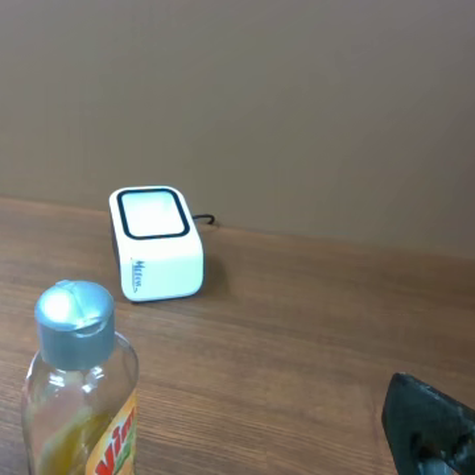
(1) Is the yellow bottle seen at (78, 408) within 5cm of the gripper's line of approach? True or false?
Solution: false
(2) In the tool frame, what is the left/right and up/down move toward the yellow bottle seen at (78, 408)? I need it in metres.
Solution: 0.041m to the left / 0.065m down
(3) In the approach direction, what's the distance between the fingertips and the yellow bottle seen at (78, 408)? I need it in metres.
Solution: 0.057m
